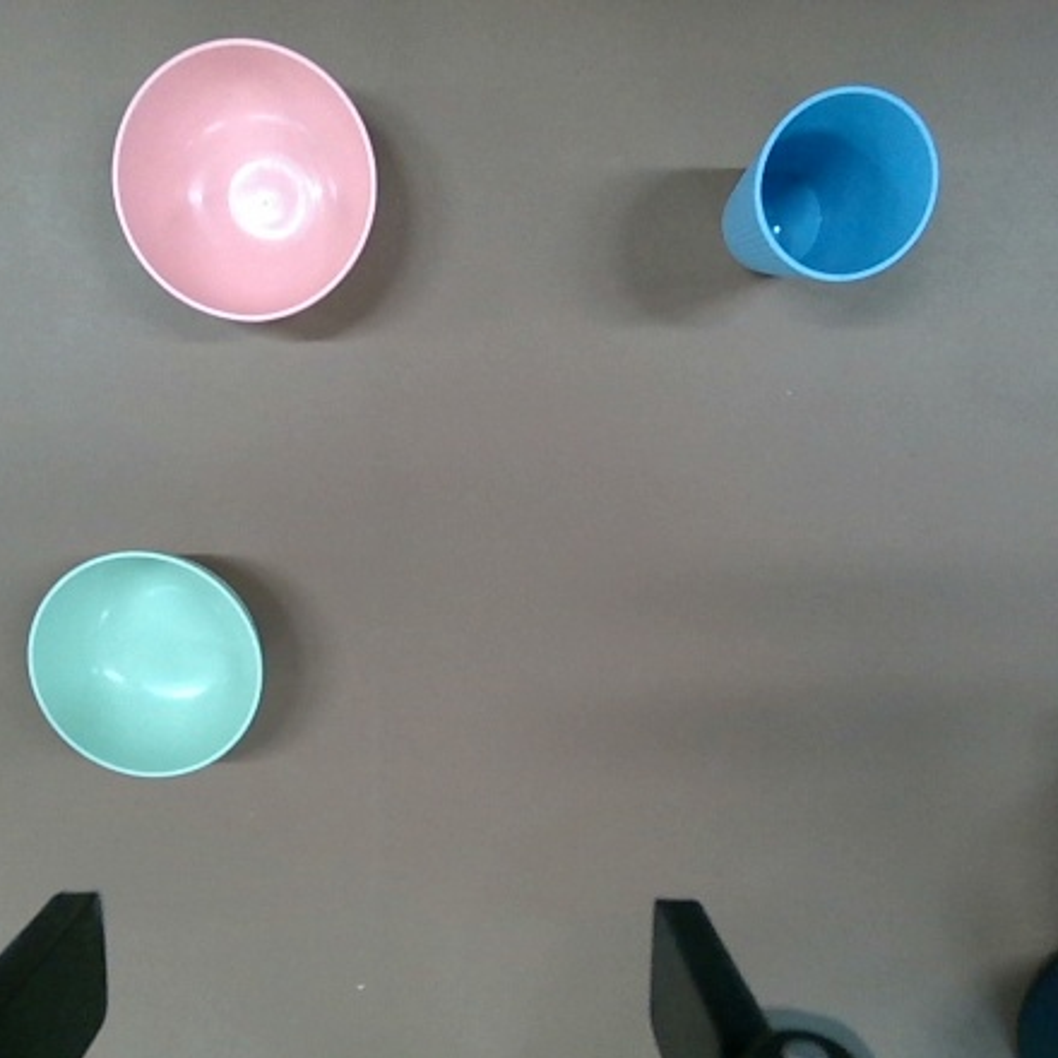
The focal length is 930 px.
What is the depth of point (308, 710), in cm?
60.1
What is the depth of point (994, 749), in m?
0.596
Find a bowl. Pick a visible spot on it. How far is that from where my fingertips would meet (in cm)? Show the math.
Where the fingertips would meet: pixel (387, 919), depth ≈ 16.4 cm
Bowl: pixel (241, 162), depth ≈ 51.5 cm
Ahead = object depth - fingertip depth = 51.5 - 16.4 = 35.1 cm
Right of the fingertips ≈ -10.4 cm
Down from the fingertips ≈ -29.3 cm
Distance = √(ahead² + right² + down²) = √(35.1² + (-10.4)² + (-29.3)²) = 46.9 cm
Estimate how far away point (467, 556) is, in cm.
57.5
